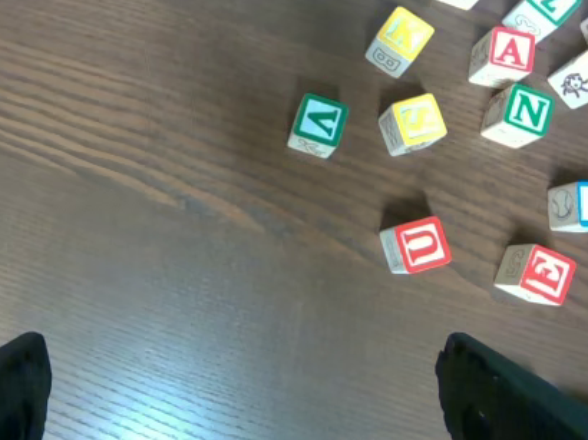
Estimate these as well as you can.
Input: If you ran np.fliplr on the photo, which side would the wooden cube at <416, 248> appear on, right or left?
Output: left
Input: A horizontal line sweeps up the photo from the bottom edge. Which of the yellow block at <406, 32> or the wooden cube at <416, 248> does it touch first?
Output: the wooden cube
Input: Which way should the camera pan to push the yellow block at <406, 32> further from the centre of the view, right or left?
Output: left
